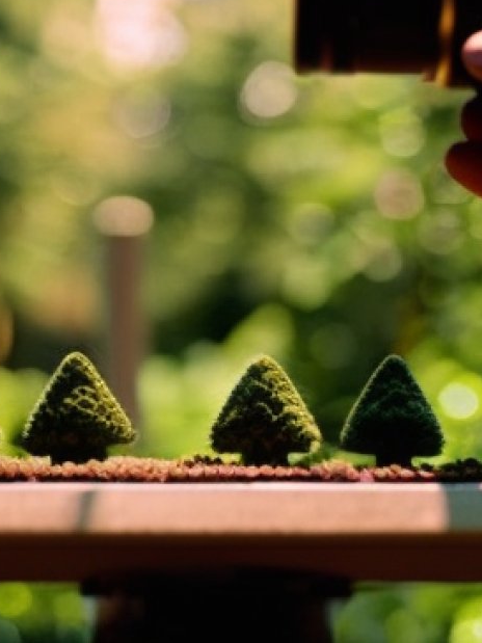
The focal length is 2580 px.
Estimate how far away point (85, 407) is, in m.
1.066
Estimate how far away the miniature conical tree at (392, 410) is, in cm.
107.9
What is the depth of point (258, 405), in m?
1.065
